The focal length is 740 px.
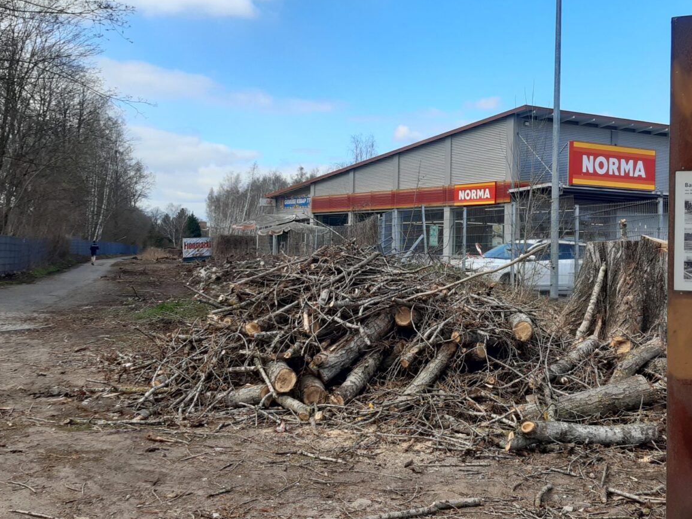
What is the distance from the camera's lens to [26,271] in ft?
125

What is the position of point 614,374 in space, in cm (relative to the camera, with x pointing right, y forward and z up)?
(287, 768, -123)

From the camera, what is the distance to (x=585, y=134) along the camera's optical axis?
30.7 meters

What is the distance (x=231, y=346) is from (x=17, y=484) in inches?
123

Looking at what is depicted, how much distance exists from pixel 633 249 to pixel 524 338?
2635 mm

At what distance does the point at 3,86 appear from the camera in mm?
25144

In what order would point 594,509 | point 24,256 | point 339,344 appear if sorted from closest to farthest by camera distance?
point 594,509, point 339,344, point 24,256

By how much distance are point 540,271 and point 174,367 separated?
8.92 metres

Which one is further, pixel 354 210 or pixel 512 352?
pixel 354 210

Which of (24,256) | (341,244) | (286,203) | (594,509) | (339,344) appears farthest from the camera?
(286,203)

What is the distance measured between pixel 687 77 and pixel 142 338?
1101cm

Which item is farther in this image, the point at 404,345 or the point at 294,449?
the point at 404,345

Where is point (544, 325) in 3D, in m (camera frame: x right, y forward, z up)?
(2.59, 9.45, -0.86)

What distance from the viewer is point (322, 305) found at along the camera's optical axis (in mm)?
8088

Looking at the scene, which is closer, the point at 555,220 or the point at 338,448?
the point at 338,448

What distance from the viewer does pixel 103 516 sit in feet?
15.6

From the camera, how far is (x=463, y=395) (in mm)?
7121

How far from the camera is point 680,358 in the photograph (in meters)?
3.39

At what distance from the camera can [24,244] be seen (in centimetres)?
3850

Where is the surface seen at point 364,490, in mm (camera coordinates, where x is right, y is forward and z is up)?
(136, 5121, -1572)

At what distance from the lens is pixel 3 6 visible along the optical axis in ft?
63.6

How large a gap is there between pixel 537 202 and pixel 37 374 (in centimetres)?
1301

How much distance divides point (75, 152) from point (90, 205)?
111 ft
